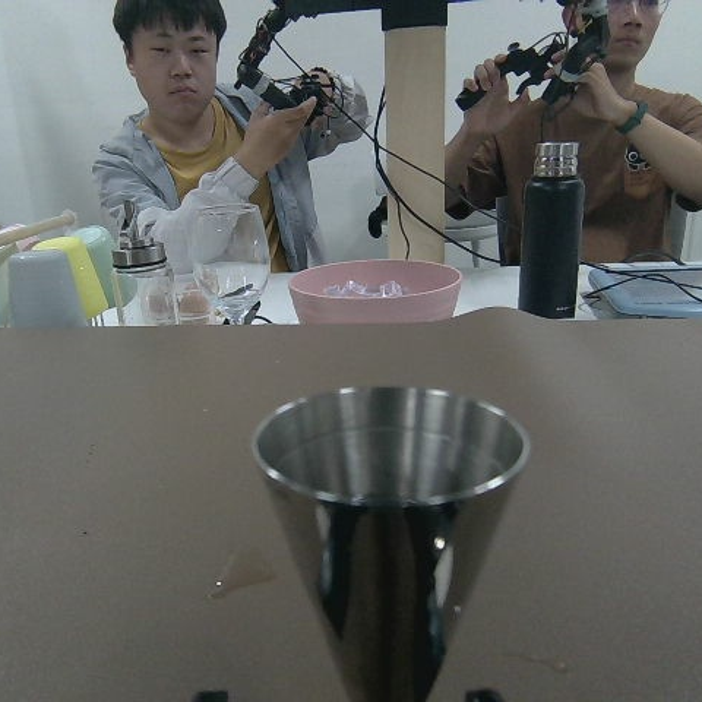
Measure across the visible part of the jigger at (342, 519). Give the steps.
Physical size ~ 3.8 cm
Endpoints: (271, 490), (475, 574)
Size in pixels = sqrt((475 - 271)**2 + (574 - 490)**2) = 221 px
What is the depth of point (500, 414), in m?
0.127
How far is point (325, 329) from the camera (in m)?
0.572
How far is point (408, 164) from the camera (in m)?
0.989
